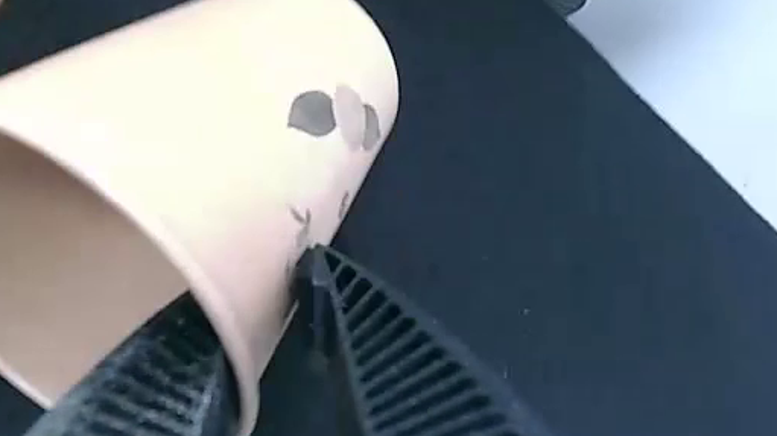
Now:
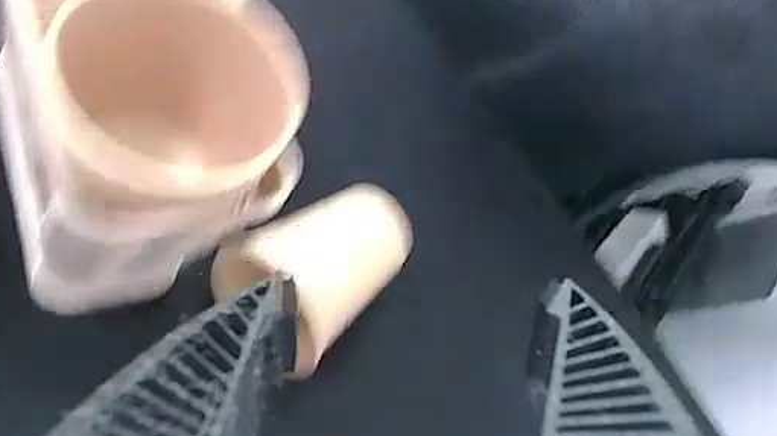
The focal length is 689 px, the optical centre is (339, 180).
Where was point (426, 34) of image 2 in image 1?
out of view
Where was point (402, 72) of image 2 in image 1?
out of view
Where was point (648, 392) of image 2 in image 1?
on the gripper
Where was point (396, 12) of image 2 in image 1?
out of view
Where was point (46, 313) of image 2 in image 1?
out of view
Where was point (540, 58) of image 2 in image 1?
out of view
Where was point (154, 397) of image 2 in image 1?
on the gripper
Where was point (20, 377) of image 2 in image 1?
out of view
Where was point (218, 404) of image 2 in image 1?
on the gripper
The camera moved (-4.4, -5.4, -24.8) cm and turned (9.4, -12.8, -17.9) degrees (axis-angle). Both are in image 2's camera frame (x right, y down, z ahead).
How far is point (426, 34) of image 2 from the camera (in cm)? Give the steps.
In image 1: out of view, so can't triangulate
Depth by eye: about 48.7 cm
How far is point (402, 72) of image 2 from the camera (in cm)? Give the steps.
In image 1: out of view, so can't triangulate
Depth by eye: about 46.8 cm
